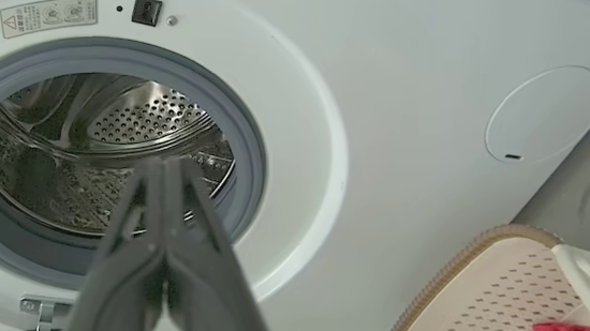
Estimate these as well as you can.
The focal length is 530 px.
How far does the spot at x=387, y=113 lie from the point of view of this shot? approx. 526 mm
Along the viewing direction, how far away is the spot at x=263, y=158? approx. 553 mm
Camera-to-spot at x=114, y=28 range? approx. 423 mm
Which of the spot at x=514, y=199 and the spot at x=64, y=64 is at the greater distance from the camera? the spot at x=514, y=199
